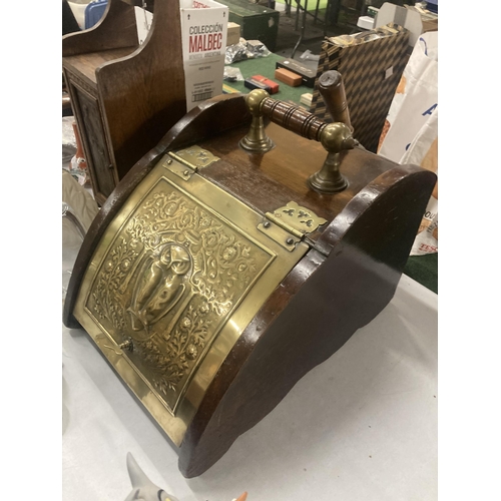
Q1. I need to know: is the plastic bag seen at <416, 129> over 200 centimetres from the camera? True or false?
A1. False.

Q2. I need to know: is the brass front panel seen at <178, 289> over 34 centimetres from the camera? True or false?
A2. True.

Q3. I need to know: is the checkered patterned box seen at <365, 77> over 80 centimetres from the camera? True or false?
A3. True.

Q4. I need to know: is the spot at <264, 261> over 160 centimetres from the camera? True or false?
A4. False.

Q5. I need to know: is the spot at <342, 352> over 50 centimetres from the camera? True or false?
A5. True.

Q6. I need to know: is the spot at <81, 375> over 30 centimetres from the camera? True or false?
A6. True.

